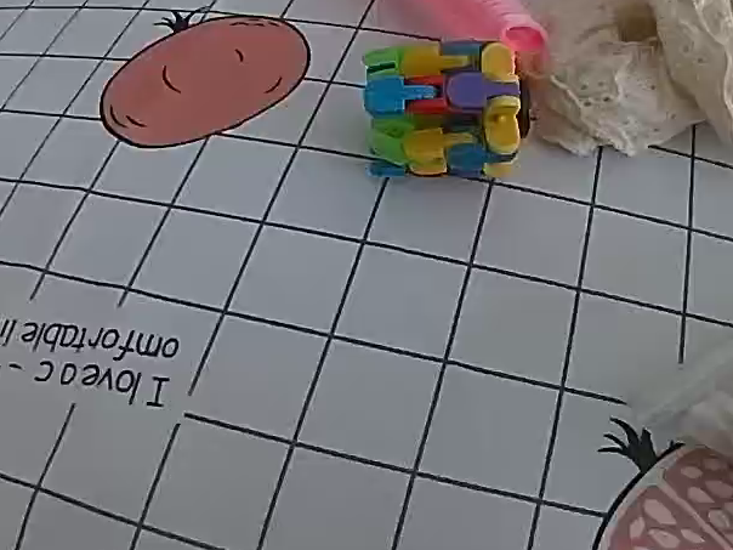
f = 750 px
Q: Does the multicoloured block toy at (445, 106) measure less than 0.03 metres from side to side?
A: no
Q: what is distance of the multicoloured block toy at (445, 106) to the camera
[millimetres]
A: 181 millimetres
